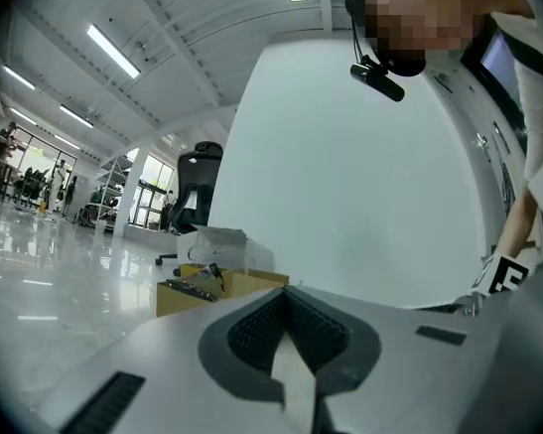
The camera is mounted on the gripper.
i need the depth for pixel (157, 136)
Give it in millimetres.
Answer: about 3330 millimetres
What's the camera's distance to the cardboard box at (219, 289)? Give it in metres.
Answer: about 0.482 metres
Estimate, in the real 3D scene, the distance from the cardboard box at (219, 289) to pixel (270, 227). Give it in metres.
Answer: about 0.314 metres
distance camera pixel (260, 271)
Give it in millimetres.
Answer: about 571 millimetres
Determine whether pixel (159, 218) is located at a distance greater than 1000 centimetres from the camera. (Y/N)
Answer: N
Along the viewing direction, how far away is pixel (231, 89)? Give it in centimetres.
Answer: about 230.3 centimetres
